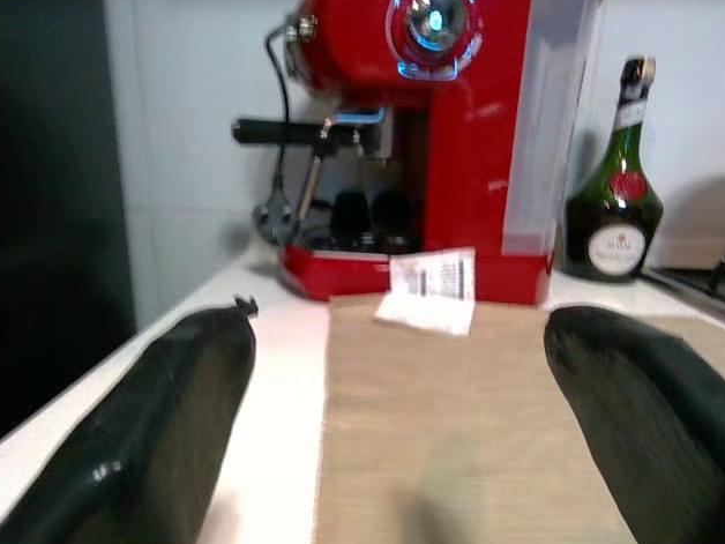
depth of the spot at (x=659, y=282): 517 millimetres
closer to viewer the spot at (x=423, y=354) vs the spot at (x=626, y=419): The spot at (x=626, y=419)
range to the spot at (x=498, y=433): 227 millimetres
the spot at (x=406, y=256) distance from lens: 402 millimetres
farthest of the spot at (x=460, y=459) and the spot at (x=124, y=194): The spot at (x=124, y=194)
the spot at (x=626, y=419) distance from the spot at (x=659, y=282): 527 millimetres
